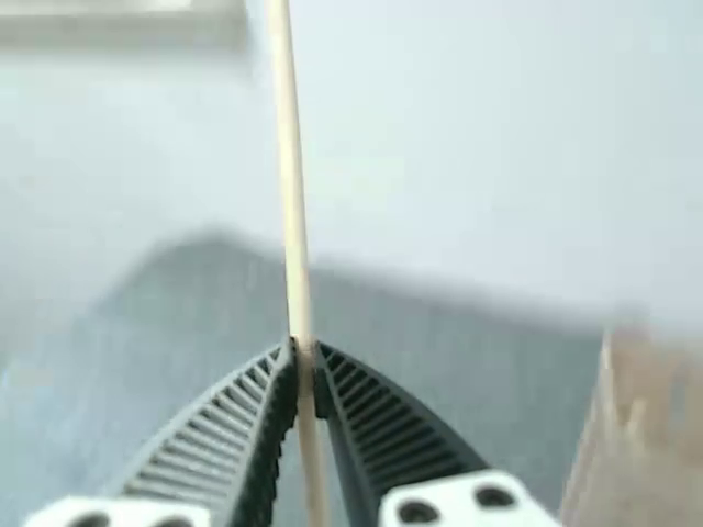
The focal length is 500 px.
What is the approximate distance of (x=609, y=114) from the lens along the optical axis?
0.406 meters

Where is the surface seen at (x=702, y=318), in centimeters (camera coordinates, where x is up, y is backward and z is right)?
(-5.6, -47.7, 34.6)

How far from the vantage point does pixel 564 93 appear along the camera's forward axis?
40.8 cm

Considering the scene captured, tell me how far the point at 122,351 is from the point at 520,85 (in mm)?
405

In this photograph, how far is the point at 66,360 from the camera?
16.48 inches

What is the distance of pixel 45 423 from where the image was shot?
37.3 centimetres

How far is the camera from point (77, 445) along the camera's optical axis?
1.181 ft

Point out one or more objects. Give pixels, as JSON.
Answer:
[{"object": "gripped chopstick", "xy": [289, 165]}, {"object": "basket", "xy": [648, 439]}]

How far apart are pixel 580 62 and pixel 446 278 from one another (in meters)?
0.249

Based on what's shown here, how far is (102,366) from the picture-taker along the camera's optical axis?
41.7cm

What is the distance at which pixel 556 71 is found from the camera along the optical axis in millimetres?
401

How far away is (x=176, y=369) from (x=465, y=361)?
0.258 metres

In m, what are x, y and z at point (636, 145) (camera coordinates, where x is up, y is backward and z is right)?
(0.094, -0.412, 0.243)

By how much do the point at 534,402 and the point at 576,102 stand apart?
255 millimetres

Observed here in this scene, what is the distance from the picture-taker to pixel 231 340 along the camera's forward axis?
17.85 inches
